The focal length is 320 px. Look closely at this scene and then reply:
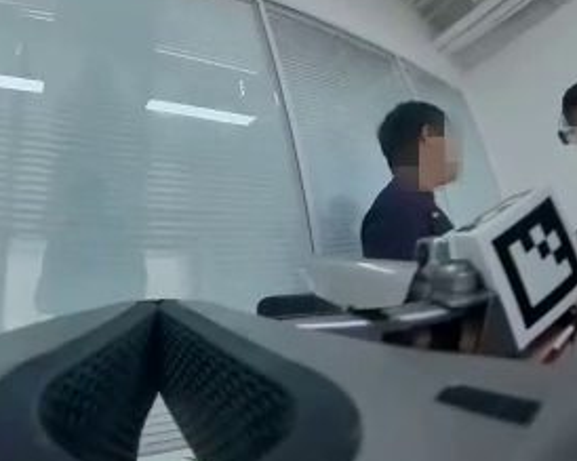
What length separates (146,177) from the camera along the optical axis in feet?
2.499

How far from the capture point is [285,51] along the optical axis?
49.36 inches

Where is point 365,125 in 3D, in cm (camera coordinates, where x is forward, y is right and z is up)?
(148.4, 37.0, 46.0)

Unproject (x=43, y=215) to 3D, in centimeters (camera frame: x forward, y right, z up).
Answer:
(57.7, -53.6, 0.4)

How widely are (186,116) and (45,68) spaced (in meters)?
0.449

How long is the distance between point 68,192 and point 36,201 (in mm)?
79

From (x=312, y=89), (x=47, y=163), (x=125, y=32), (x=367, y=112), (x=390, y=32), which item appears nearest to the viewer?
(x=47, y=163)

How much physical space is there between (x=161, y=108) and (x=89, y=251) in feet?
1.529

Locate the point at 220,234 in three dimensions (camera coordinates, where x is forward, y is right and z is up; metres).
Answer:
(0.878, -0.182, -0.015)

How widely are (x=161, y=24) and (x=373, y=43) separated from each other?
1411 mm

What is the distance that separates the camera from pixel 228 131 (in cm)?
96.7

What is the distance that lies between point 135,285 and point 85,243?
15.7 cm

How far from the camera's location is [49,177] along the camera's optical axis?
59.2cm

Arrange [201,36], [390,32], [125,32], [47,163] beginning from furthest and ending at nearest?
[390,32]
[201,36]
[125,32]
[47,163]

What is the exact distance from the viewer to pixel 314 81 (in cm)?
132.5

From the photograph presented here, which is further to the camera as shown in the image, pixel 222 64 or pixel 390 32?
pixel 390 32

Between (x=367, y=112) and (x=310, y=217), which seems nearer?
(x=310, y=217)

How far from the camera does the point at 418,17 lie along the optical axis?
2661 millimetres

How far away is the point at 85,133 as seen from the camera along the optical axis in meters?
0.663

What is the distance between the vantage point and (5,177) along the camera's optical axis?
52.1cm

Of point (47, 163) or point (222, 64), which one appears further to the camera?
point (222, 64)

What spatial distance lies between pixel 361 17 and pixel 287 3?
742 millimetres

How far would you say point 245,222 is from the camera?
94.2cm
